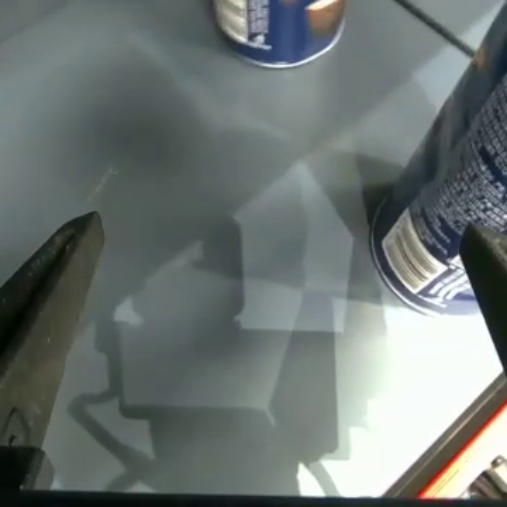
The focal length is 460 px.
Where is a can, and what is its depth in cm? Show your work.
Location: (280, 33)
Edges: (224, 33), (340, 33)
Span in the image = 340 - 224 = 116 px
True span ≈ 5.8 cm
Depth = focal length * true span / span in the image = 460 * 5.8 / 116 = 23.0 cm
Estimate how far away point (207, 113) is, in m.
0.224
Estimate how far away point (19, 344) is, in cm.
8.2
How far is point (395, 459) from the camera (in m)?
0.186
